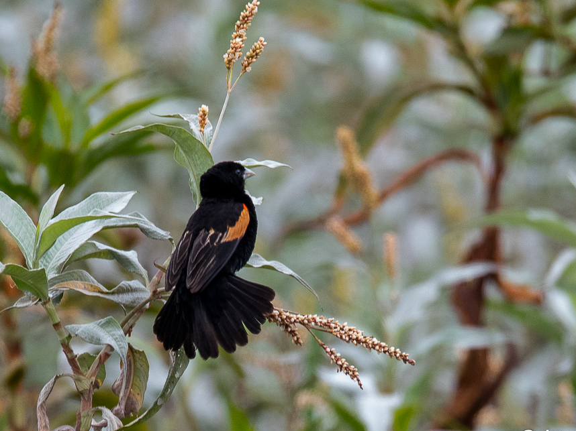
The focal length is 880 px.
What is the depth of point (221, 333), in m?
0.645
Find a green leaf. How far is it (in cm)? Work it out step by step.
Position in the image: (89, 230)
Opposite edges: (39, 260), (151, 222)
Apparent size = sqrt((151 - 39)^2 + (260 - 222)^2) = 118 px
Actual size ≈ 9.2 cm
Distance from the camera = focal length * actual size / apparent size = 880 * 9.2 / 118 = 68.6 cm
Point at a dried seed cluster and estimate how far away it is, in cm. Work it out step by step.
Position in the image: (337, 332)
Opposite edges: (266, 316), (413, 364)
Apparent size = sqrt((413 - 266)^2 + (364 - 316)^2) = 155 px
Actual size ≈ 11.2 cm
Distance from the camera = focal length * actual size / apparent size = 880 * 11.2 / 155 = 63.6 cm
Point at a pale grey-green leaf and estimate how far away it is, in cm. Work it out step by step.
Position in the image: (96, 289)
Opposite edges: (49, 279), (148, 297)
Apparent size = sqrt((148 - 49)^2 + (297 - 279)^2) = 101 px
Actual size ≈ 7.8 cm
Distance from the camera = focal length * actual size / apparent size = 880 * 7.8 / 101 = 68.0 cm
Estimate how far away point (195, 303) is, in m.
0.660
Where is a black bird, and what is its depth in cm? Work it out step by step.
Position in the image: (214, 271)
Opposite edges: (201, 356), (231, 161)
Apparent size = sqrt((231 - 201)^2 + (356 - 161)^2) = 197 px
Actual size ≈ 15.0 cm
Distance from the camera = focal length * actual size / apparent size = 880 * 15.0 / 197 = 67.0 cm
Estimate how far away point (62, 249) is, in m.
0.686
